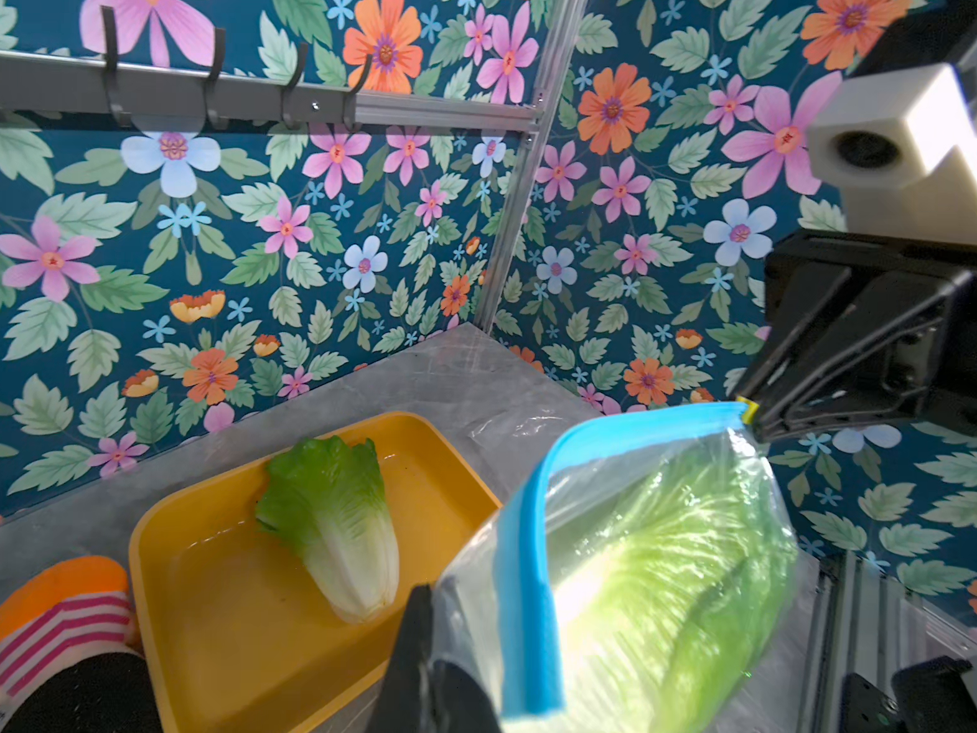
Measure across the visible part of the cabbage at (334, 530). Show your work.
Physical span ≈ 11.2 cm
Opposite edges: (282, 542), (390, 518)
Span in pixels = √((390 − 282)² + (542 − 518)²) = 111 px
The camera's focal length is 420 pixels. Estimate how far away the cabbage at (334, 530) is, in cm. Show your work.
Depth = focal length × physical span / span in pixels = 420 × 11.2 / 111 = 42.4 cm
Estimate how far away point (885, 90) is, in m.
0.136
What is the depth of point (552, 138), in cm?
73.8
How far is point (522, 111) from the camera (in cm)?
68.4
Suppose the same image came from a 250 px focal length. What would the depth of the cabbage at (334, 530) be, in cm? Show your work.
Depth = focal length × physical span / span in pixels = 250 × 11.2 / 111 = 25.2 cm
